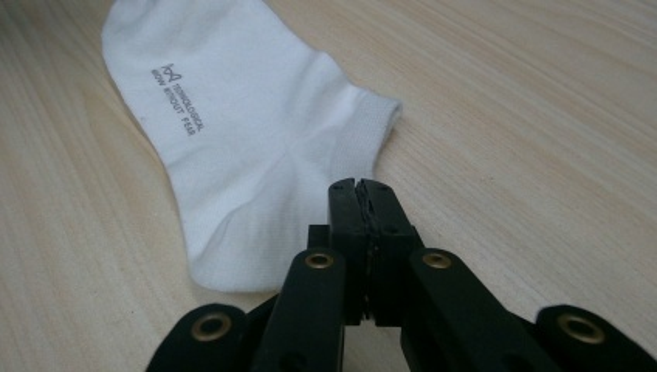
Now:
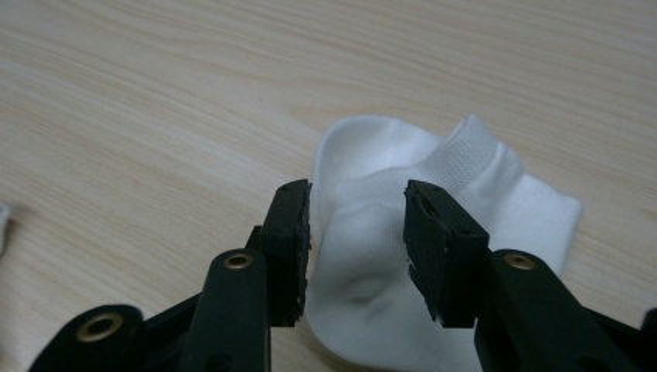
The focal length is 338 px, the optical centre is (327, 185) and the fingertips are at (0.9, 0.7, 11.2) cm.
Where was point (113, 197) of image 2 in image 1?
[491, 163]
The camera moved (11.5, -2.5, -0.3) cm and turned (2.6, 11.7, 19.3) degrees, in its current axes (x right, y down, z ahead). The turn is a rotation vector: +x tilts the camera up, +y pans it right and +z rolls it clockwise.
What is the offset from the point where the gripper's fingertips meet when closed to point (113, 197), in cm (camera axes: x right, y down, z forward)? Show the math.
Same point in image 1: (491, 163)
Lens distortion: small
With the camera's turn undone = (491, 163) rotated by (-2.6, -11.7, -19.3) degrees = (401, 141)
Disparity in x = 401 - 113 = 288 px
Pixels from centre = 401 - 327 = 74 px
Depth = (focal length * move right - pixels from centre * move ahead) / disparity = (338 * 11.5 - 74 * (-0.3)) / 288 = (3887 - (-22.2)) / 288 = 3909.2 / 288 = 13.6 cm
Right of the camera = (x - centre x) * depth / focal length = (113 - 327) * 13.6 / 338 = -8.6 cm
Down from the camera = (y - centre y) * depth / focal length = (197 - 185) * 13.6 / 338 = 0.5 cm
Offset = (right, down, depth) - fingertips = (-8.6, 0.5, 13.6) - (0.9, 0.7, 11.2) = (-9.5, -0.2, 2.4) cm
Is that point where the fingertips would close? no
